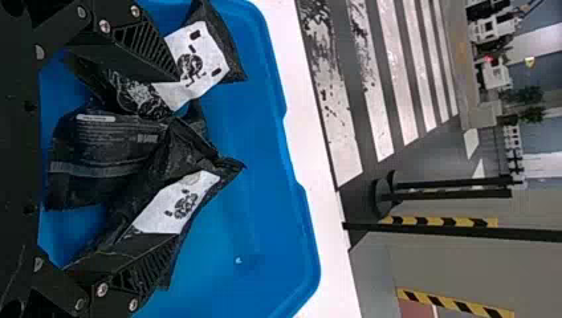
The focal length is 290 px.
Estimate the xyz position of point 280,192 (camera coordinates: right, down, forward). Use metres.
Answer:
(-0.001, 0.039, 0.321)

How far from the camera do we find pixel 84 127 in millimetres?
193

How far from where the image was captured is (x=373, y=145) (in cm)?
245.4

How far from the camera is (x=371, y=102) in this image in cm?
252.8

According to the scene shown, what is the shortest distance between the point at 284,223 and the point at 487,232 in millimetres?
1360

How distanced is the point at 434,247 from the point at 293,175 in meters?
2.30

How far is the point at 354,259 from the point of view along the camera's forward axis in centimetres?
201.1

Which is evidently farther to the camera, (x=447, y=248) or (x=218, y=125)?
(x=447, y=248)

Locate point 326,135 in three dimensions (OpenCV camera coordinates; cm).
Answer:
(30.3, -14.8, 191.9)

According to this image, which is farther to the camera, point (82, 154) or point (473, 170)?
point (473, 170)

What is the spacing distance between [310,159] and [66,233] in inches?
13.14

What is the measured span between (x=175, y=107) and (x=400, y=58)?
350.9 cm

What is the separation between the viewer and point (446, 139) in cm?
451.1

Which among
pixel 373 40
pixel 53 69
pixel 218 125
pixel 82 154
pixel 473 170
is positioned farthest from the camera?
pixel 473 170

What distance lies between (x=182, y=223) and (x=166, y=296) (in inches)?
3.72

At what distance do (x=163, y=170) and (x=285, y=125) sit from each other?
24.5cm

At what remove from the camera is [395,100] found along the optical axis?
117.94 inches

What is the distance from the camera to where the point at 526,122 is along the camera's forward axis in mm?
9650

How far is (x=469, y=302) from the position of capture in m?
2.08

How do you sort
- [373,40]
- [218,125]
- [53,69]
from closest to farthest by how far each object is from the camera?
[53,69] < [218,125] < [373,40]

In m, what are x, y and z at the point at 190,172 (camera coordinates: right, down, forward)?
(-0.070, 0.012, 0.220)

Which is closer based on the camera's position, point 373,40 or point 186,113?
point 186,113

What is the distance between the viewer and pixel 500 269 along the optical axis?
6.337 ft
